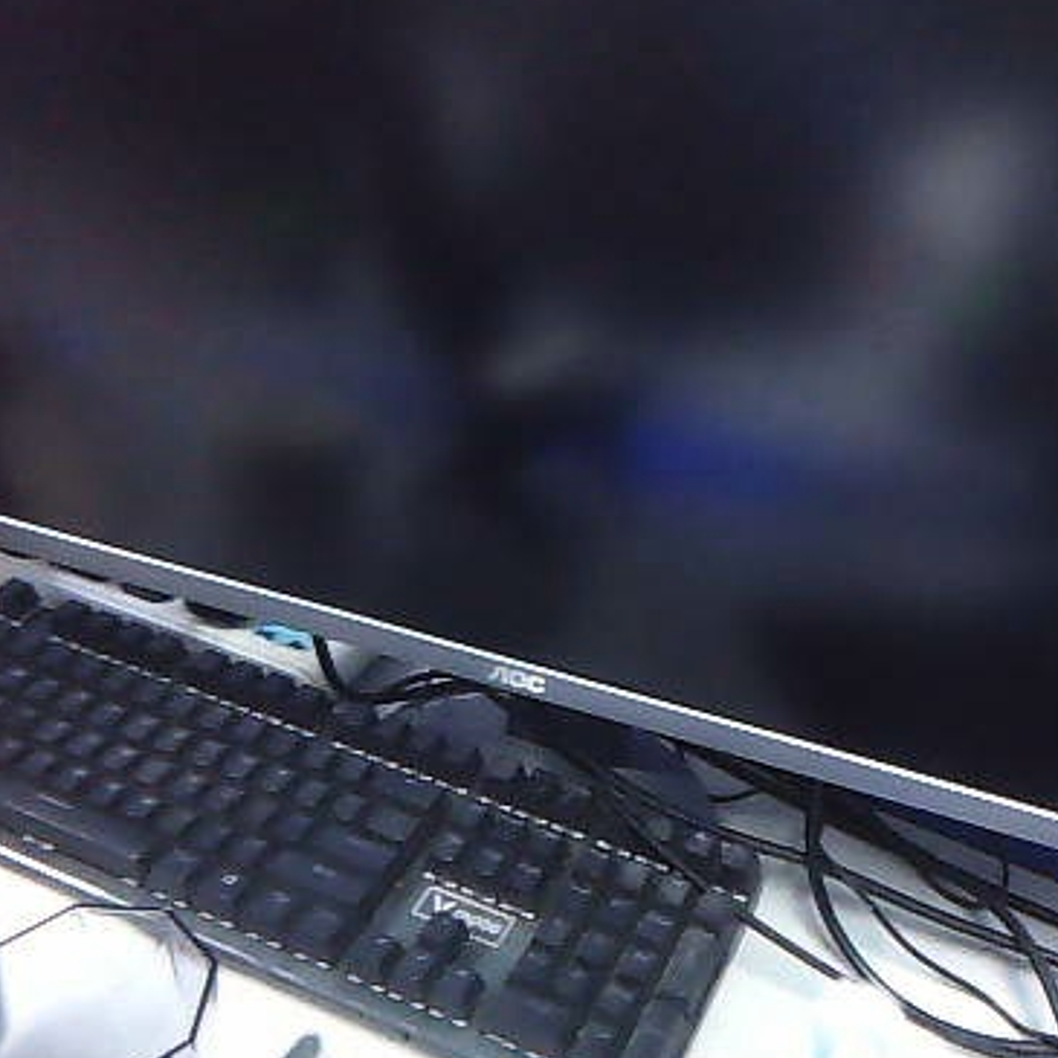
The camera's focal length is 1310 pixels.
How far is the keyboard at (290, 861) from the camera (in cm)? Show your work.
True span: about 13.6 cm
Endpoints: (244, 965), (360, 706)
Span in the image = sqrt((360 - 244)^2 + (965 - 706)^2) = 284 px
Depth = focal length * true span / span in the image = 1310 * 13.6 / 284 = 62.7 cm
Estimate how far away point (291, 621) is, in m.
0.574
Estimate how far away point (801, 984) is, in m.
0.619
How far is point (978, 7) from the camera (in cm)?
39.0
